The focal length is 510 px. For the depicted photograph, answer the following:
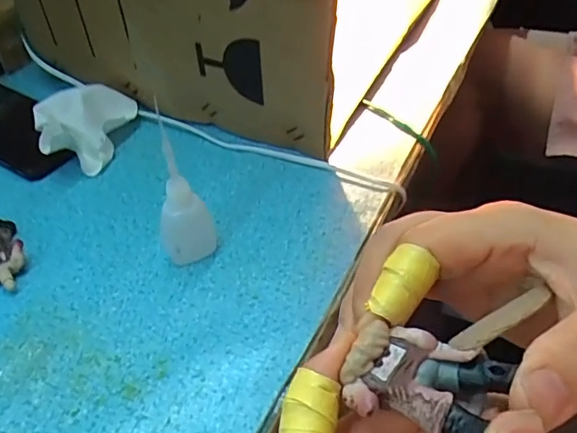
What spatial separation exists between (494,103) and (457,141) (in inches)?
2.94

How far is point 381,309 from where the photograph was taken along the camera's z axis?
0.555 feet

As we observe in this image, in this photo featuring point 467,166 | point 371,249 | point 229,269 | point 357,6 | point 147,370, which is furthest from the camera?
point 467,166

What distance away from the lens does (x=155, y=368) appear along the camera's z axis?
298 mm

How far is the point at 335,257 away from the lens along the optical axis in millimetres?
355

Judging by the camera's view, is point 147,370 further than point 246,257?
No

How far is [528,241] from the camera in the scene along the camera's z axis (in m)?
0.177

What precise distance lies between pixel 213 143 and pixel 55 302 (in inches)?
7.26

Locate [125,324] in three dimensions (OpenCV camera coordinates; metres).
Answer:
(-0.102, 0.067, 0.321)

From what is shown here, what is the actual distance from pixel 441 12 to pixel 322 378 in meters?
0.636

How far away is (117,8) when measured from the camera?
1.337 ft

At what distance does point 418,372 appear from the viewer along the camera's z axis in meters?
0.150

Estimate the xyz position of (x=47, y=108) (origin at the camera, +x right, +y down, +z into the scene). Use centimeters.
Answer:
(-19.8, -8.9, 41.8)

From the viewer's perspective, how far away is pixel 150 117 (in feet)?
1.518

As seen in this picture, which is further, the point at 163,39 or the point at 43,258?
the point at 163,39

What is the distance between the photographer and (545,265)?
17.6 centimetres

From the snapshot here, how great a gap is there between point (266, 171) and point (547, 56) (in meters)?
0.594

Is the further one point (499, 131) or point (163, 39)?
point (499, 131)

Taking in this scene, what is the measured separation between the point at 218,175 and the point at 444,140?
0.481 metres

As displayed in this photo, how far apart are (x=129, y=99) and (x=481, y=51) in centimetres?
53.4

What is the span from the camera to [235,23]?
0.358 meters

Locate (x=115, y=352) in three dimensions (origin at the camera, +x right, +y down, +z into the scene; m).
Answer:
(-0.103, 0.082, 0.306)

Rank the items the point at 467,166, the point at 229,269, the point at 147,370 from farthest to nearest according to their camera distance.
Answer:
1. the point at 467,166
2. the point at 229,269
3. the point at 147,370
